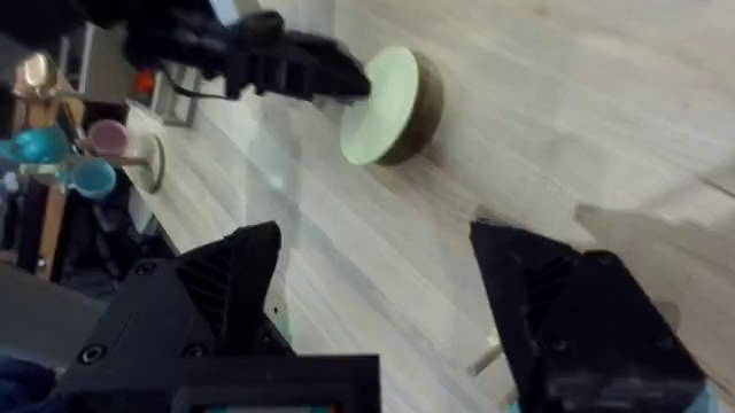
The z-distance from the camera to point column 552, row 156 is 0.312 metres.
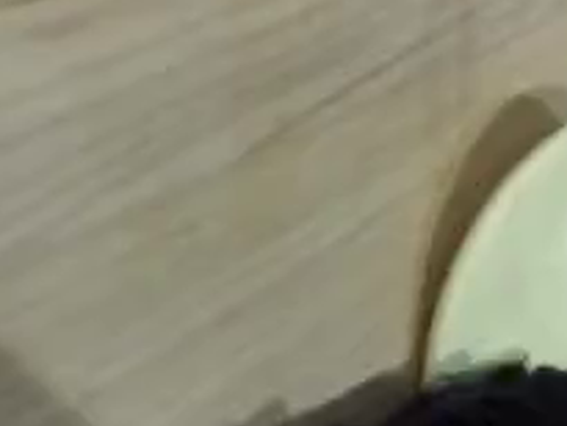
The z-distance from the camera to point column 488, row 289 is 0.202 metres.
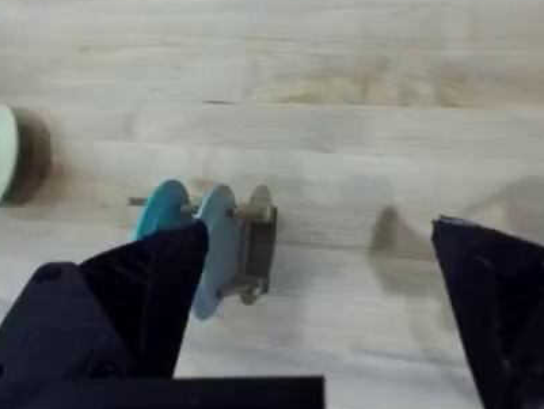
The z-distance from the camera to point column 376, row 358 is 0.439 metres.
